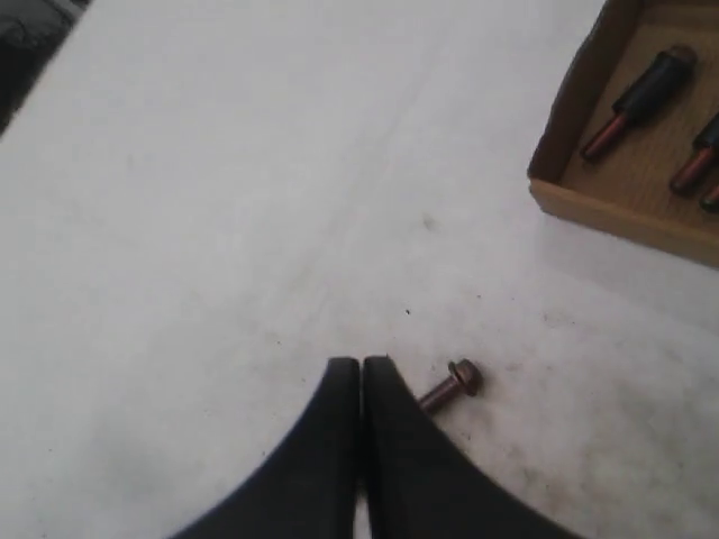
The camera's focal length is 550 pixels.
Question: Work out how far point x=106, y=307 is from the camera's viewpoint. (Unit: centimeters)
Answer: around 42.6 cm

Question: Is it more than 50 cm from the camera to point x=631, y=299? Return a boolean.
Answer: false

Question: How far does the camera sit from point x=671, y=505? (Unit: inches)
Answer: around 9.6 in

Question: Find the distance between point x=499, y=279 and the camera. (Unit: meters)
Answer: around 0.307 m

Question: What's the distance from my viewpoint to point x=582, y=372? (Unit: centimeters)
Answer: around 27.5 cm

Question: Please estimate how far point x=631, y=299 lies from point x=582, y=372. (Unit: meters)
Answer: around 0.044 m

